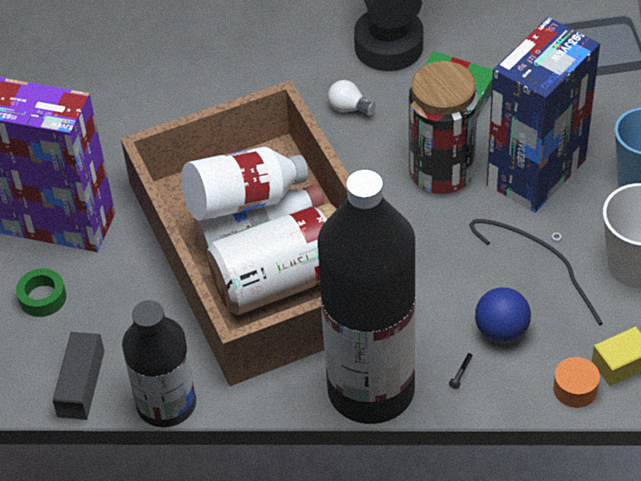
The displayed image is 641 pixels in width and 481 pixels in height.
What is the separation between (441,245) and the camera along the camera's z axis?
1763mm

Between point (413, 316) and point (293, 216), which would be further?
point (293, 216)

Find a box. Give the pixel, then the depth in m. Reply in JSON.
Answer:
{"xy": [541, 113], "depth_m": 1.667}

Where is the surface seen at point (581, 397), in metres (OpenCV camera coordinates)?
(0.255, 0.153, 1.612)

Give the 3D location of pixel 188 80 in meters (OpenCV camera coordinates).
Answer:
(-0.155, -0.188, 1.935)

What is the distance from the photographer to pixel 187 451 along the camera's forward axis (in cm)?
271.6

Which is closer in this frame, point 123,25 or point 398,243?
point 398,243

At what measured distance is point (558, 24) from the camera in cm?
170.9

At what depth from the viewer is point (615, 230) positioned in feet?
5.655

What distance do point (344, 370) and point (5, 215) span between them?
441mm

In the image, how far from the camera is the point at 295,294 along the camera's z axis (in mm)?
1726

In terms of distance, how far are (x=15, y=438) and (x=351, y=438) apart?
1.103 feet

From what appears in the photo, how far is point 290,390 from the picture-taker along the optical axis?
1654 mm

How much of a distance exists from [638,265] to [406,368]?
0.278m

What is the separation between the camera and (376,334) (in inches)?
59.40

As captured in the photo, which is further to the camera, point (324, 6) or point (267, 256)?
point (324, 6)

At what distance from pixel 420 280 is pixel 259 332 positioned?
0.210 metres

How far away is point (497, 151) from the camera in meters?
1.759
